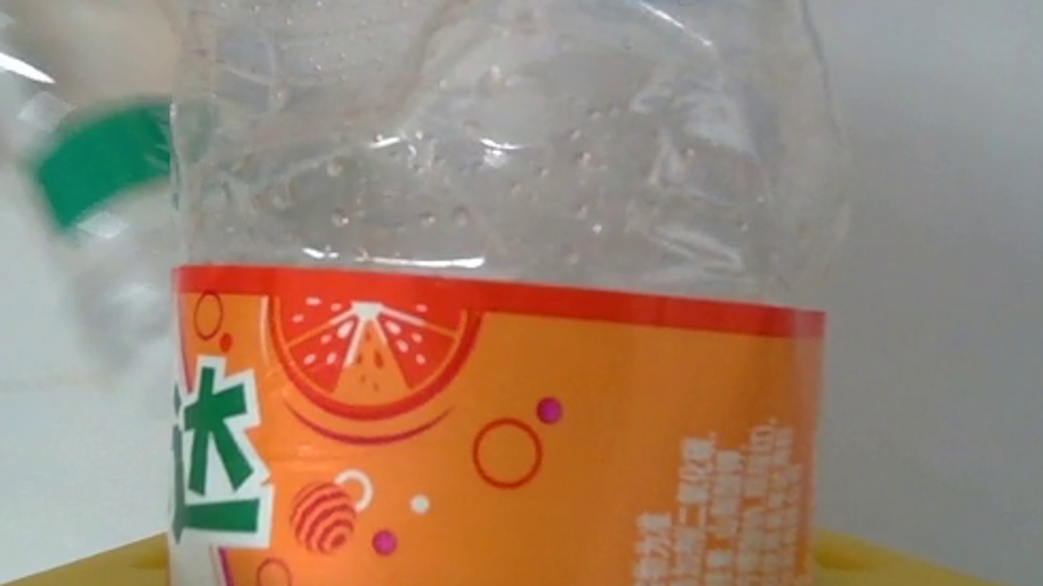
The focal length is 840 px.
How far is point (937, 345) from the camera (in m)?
0.158
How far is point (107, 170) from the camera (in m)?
0.145
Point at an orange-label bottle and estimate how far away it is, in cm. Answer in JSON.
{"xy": [489, 521], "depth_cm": 5.5}
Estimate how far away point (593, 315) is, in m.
0.056
